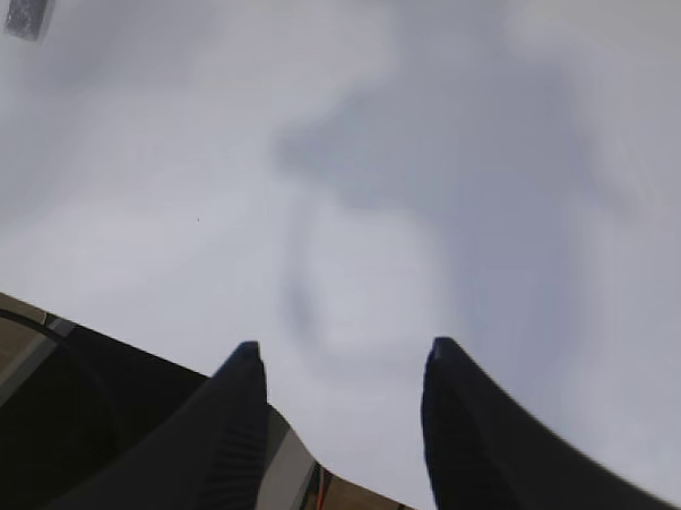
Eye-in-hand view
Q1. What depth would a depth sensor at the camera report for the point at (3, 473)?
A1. About 51.8 cm

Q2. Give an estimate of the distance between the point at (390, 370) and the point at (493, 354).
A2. About 5.8 cm

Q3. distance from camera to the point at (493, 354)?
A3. About 30.9 cm

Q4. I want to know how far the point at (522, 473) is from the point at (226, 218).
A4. About 26.0 cm

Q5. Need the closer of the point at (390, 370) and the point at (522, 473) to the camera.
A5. The point at (522, 473)

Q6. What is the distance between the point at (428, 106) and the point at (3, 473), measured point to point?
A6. About 50.0 cm

